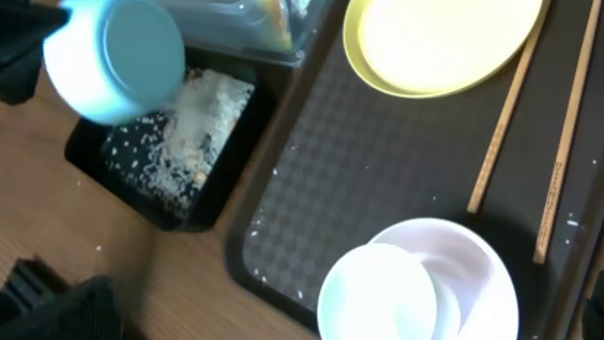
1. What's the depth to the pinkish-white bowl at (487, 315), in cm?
Approx. 29.4 cm.
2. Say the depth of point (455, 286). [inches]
Approx. 12.0 in.
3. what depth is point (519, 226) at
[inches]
Approx. 12.8 in.
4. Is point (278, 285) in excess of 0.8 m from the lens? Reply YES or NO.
NO.
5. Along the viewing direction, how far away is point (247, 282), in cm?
Approx. 44.7 cm.
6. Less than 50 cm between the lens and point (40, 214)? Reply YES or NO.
NO.
